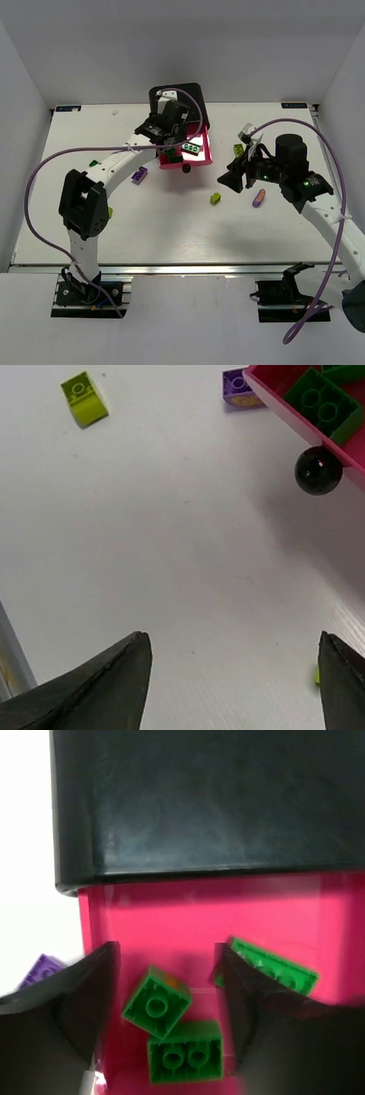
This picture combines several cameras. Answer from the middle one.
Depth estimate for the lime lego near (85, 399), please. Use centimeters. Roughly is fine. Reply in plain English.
The distance from the camera to the lime lego near (85, 399) is 48 cm.

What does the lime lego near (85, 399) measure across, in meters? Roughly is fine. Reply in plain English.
To fit around the lime lego near (85, 399), the fingers should spread 0.03 m.

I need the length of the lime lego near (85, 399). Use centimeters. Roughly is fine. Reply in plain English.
Tip to tip, the lime lego near (85, 399) measures about 5 cm.

